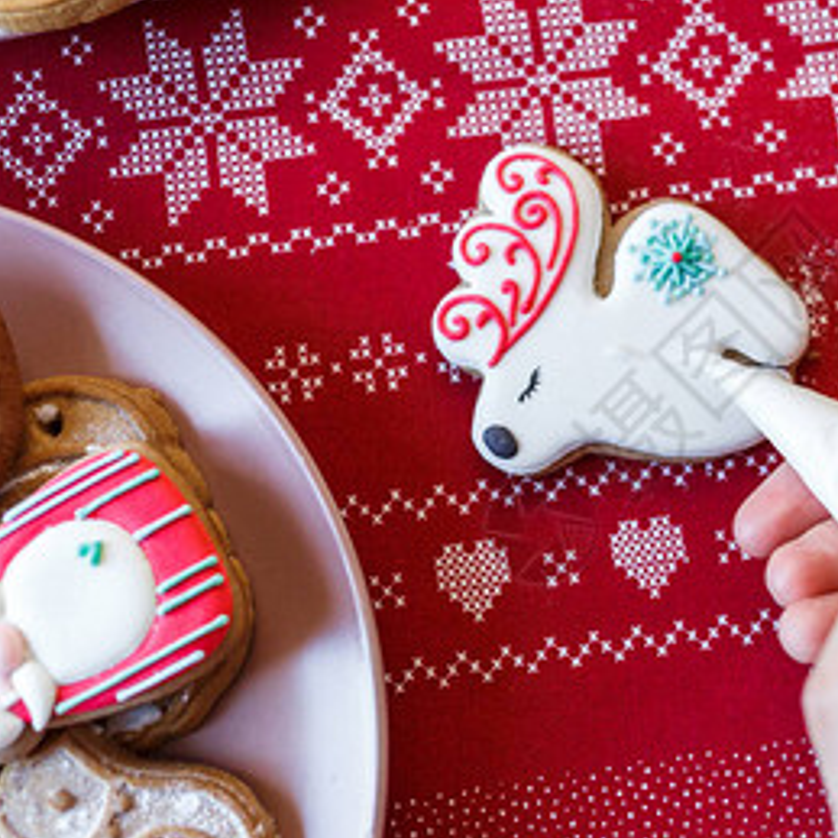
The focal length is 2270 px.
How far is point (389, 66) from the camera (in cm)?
56.8
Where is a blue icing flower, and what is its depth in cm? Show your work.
Location: (677, 260)
Endpoints: (664, 221), (687, 296)
Span in the image = √((687 - 664)² + (296 - 221)²) = 78 px
Physical span ≈ 1.9 cm
Depth = focal length × physical span / span in the image = 2270 × 1.9 / 78 = 55.3 cm
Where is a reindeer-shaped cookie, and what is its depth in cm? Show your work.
Location: (603, 321)
Endpoints: (457, 273), (791, 363)
Span in the image = √((791 - 457)² + (363 - 273)²) = 346 px
Physical span ≈ 8.3 cm
Depth = focal length × physical span / span in the image = 2270 × 8.3 / 346 = 54.5 cm
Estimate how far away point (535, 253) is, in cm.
54.4
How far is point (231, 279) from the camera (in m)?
0.561
